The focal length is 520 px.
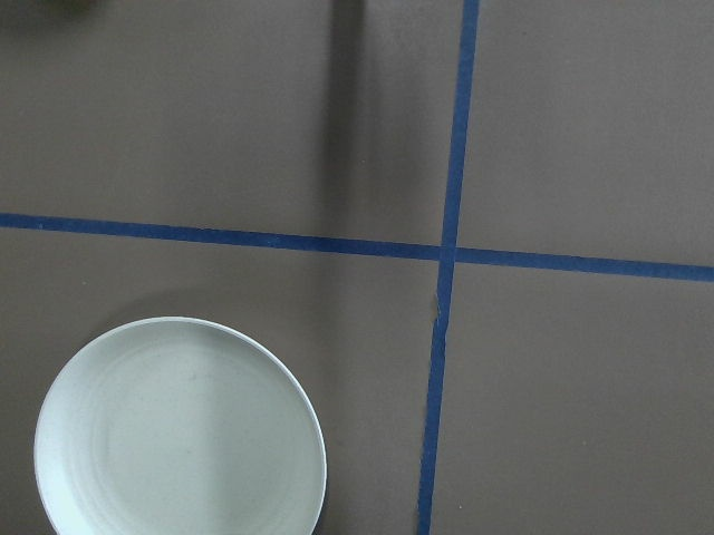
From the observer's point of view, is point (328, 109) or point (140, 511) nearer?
point (328, 109)

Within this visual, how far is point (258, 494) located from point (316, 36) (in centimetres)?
32.0

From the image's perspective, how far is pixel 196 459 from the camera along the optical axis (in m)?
0.371

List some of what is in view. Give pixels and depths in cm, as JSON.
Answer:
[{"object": "plate", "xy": [180, 436], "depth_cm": 37.1}]

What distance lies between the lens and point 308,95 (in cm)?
34.8

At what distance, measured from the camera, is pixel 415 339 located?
355 mm

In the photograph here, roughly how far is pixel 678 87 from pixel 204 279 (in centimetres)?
34.0

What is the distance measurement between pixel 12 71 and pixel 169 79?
0.114 metres

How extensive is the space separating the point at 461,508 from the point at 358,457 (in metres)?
0.080

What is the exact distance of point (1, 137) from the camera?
36.6 centimetres

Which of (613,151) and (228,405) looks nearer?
(613,151)

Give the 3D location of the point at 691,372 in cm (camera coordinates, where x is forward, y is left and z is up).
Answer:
(34.3, -22.2, -7.2)

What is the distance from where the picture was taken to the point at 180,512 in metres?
0.373

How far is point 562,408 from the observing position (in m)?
0.351

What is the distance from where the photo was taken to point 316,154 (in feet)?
1.151

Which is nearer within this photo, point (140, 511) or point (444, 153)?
point (444, 153)

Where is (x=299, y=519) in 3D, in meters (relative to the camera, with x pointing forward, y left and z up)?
(0.355, 0.041, -0.175)

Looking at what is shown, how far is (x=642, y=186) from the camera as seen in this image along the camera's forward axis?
0.337 m
